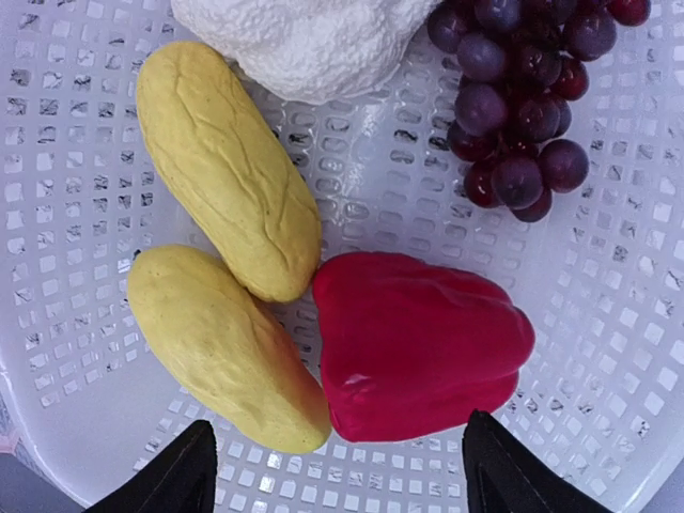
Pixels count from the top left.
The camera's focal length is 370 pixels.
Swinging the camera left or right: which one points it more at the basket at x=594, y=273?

Right.

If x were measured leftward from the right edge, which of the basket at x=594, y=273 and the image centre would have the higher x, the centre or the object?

The centre.

